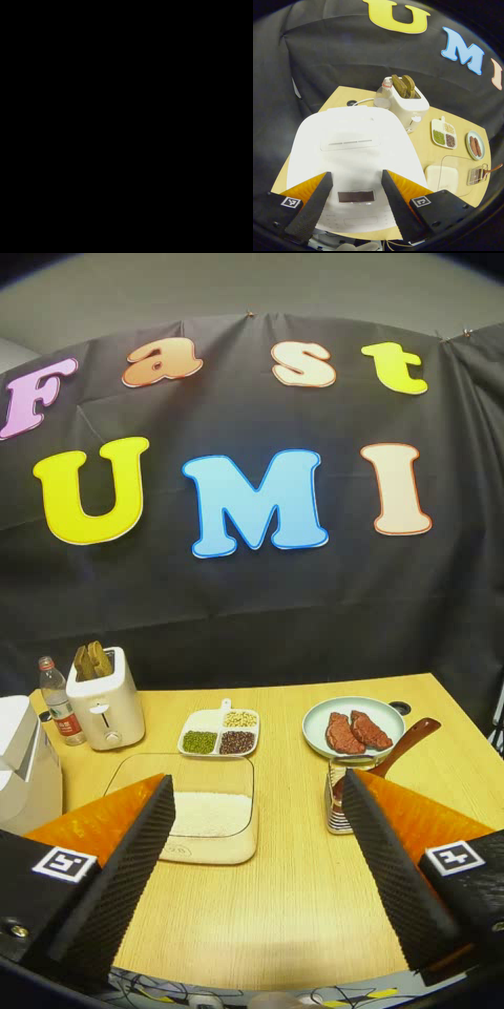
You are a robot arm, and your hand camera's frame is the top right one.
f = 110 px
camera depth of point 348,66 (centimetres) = 56
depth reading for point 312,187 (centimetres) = 9
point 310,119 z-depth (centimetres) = 25
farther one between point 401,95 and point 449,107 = point 449,107
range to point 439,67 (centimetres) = 52
